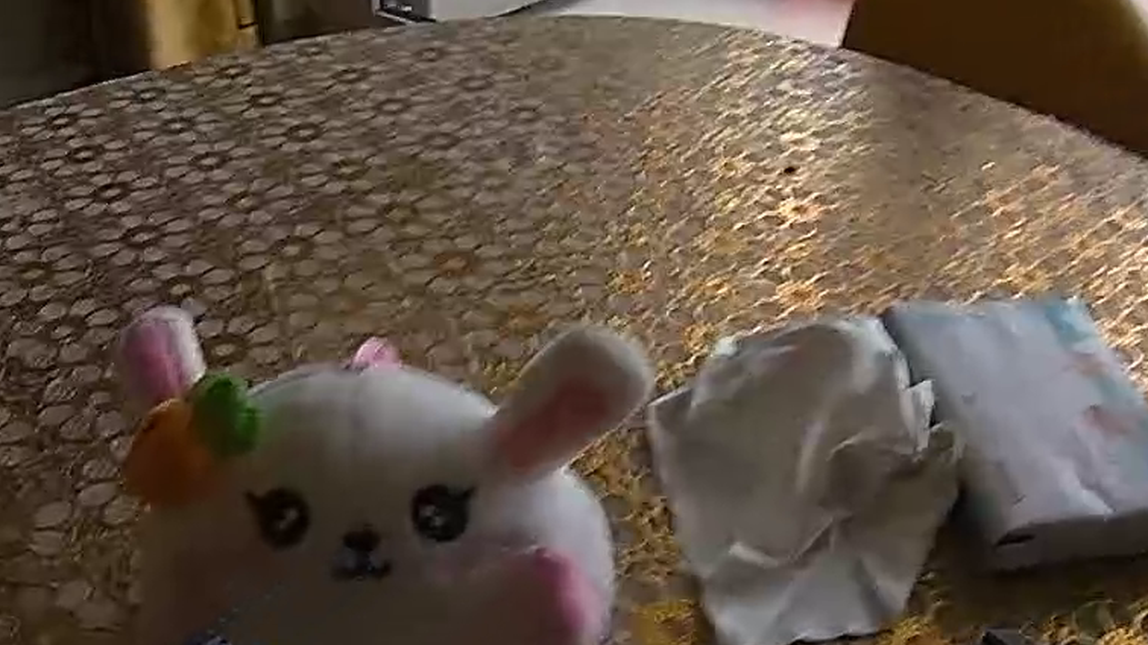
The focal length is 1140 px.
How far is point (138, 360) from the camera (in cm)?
24.9
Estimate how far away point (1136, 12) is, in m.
0.783
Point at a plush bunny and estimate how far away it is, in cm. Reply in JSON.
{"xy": [377, 516], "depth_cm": 22.6}
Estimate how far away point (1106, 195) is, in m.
0.536
